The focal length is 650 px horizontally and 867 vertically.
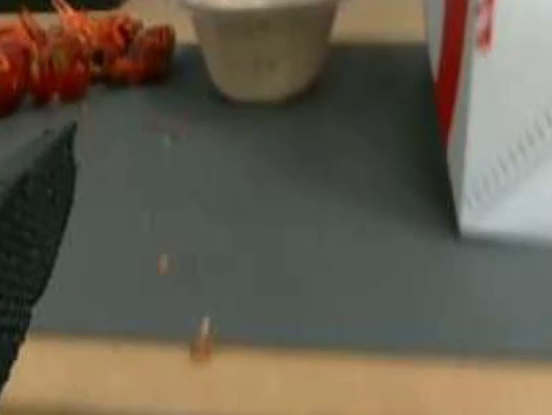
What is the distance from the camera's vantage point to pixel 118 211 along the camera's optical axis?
0.34m

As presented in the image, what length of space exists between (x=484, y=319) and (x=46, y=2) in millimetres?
678

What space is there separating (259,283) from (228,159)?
12.2 cm

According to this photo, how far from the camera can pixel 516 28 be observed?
269 millimetres

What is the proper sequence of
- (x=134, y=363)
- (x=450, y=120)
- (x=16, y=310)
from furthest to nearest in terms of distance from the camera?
(x=450, y=120) > (x=134, y=363) > (x=16, y=310)

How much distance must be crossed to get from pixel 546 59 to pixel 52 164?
227 millimetres

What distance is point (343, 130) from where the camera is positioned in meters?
0.42

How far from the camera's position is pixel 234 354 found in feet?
0.80

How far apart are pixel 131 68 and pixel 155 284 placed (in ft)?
0.85

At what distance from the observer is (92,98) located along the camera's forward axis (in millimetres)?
491

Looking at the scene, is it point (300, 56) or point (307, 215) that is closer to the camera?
point (307, 215)

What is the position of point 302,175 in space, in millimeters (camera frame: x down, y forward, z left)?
(-14, 368, -15)

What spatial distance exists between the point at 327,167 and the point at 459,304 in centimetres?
12.9

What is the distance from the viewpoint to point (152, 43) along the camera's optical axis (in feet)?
1.73

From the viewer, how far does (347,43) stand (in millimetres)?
604

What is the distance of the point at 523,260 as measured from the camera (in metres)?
0.29

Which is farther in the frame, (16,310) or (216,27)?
(216,27)

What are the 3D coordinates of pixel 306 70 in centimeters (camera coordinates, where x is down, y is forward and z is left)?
(-7.5, 46.3, -2.2)

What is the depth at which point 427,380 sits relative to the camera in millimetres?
228

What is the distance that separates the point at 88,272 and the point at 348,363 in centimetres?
12.4

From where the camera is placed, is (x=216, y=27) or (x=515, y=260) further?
(x=216, y=27)

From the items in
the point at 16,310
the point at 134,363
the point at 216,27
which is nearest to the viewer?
the point at 16,310

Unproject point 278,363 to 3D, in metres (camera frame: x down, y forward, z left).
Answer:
(0.041, 0.238, -0.001)
